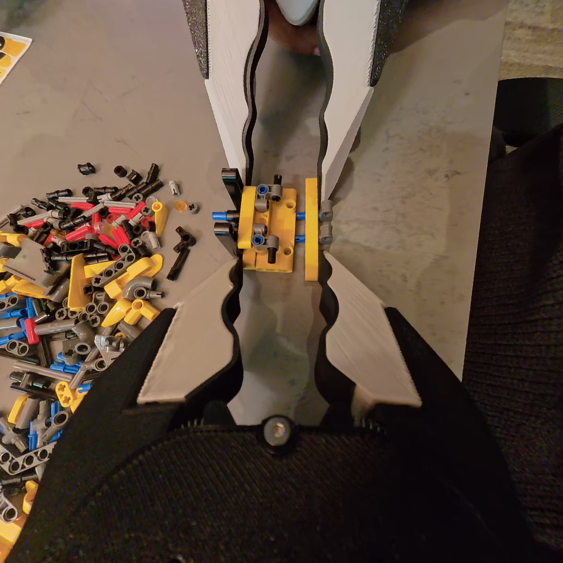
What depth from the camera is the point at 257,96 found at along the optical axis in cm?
18.6

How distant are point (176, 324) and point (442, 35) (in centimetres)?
28.8

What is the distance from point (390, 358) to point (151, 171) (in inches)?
7.49

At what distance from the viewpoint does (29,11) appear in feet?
0.733

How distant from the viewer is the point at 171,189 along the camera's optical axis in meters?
0.170

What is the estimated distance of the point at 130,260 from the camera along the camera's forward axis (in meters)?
0.157

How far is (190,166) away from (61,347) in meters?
0.149

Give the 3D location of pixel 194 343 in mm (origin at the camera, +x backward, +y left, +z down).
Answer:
(-78, 29, 20)

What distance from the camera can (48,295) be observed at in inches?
5.85

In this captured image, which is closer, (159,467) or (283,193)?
(159,467)

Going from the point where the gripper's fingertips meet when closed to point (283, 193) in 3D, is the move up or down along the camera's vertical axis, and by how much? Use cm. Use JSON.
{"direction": "up", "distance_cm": 4.4}

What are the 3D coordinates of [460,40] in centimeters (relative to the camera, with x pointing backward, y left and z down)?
(-18.6, -14.1, -19.0)

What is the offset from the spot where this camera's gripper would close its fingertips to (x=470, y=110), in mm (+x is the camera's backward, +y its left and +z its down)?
(-19, -137, -110)

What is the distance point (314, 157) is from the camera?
0.563 feet

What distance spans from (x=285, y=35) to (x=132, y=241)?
0.551 ft

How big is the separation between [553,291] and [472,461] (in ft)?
0.403

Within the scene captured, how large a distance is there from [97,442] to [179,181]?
0.166m

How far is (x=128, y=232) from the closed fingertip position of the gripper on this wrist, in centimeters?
10.6

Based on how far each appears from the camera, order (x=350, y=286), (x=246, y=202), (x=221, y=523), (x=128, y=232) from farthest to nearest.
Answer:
(x=128, y=232) > (x=246, y=202) > (x=350, y=286) > (x=221, y=523)

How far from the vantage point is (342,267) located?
0.398ft

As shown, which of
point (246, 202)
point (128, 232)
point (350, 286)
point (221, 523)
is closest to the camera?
point (221, 523)

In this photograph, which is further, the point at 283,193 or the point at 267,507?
the point at 283,193

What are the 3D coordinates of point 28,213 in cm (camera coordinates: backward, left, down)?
(-17.0, 18.2, -4.9)

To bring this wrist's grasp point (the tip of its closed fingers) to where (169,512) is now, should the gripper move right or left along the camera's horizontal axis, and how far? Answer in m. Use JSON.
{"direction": "left", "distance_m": 0.020}

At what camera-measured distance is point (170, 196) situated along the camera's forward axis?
0.171 metres

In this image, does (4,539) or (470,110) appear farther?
(470,110)

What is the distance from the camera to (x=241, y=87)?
4.77 inches
